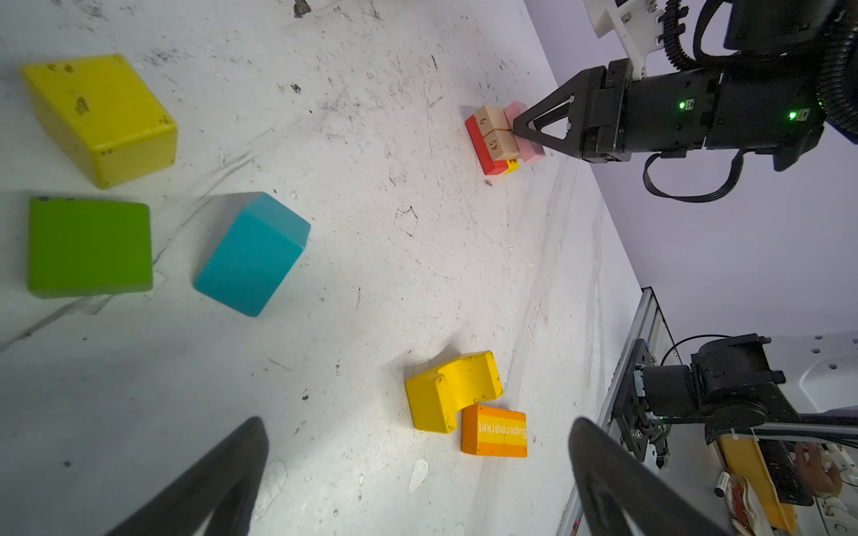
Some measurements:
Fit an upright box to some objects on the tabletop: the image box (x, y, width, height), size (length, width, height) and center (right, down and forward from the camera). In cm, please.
- teal block: [194, 193, 117, 124], [4.9, 2.9, 2.8], [-7.9, -0.8, 14.0] cm
- yellow block: [406, 352, 97, 81], [5.9, 3.1, 3.0], [1.4, 7.2, 19.6] cm

